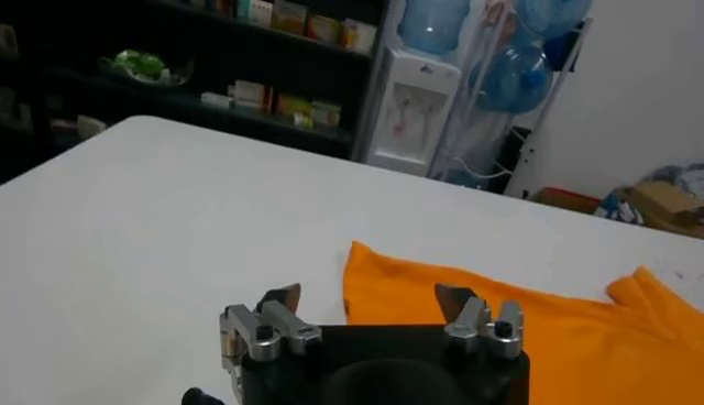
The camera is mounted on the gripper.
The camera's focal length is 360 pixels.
**Question:** Would you say the point at x=486, y=137 sits under 10 feet away from the camera?
1: Yes
2: No
**Answer:** 1

**Question:** Which sits closer to the camera, the point at x=661, y=203 or the point at x=653, y=303, in this frame?
1: the point at x=661, y=203
2: the point at x=653, y=303
**Answer:** 2

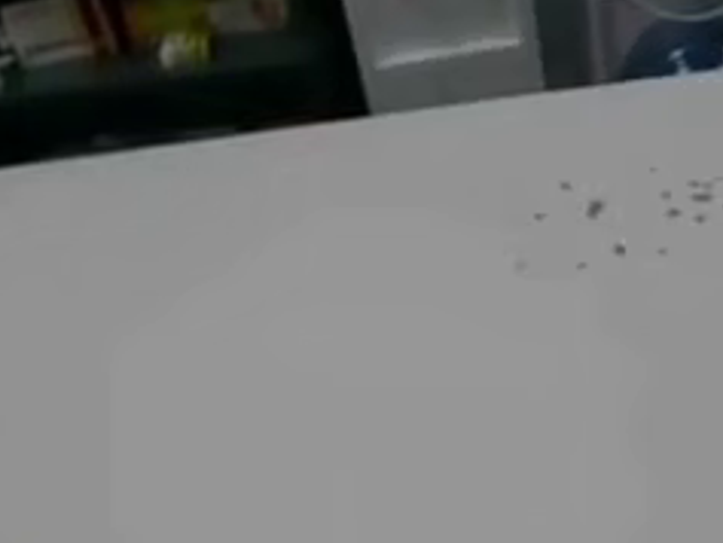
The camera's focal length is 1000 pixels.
**Question:** Would you say the point at x=459, y=19 sits under 2.3 feet away from the camera?
1: No
2: Yes
**Answer:** 1

**Question:** Which sits closer to the camera, the point at x=361, y=391 or the point at x=657, y=440, in this frame?
1: the point at x=657, y=440
2: the point at x=361, y=391
**Answer:** 1

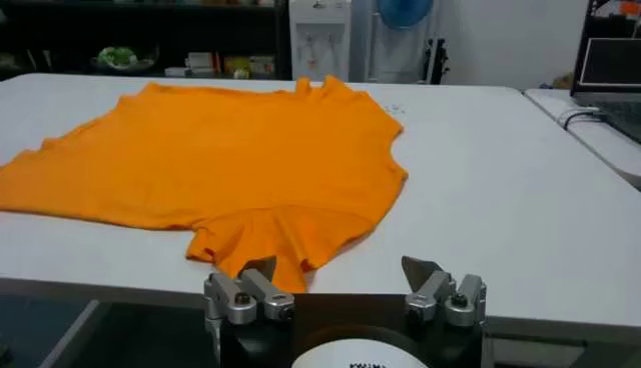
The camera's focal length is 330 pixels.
**Question:** Would you say the point at x=456, y=99 sits under 1.6 feet away from the camera?
1: No
2: Yes
**Answer:** 1

**Question:** Which sits closer to the camera, the shirt seen at x=230, y=150 or the point at x=122, y=98, in this frame?
1: the shirt seen at x=230, y=150
2: the point at x=122, y=98
**Answer:** 1

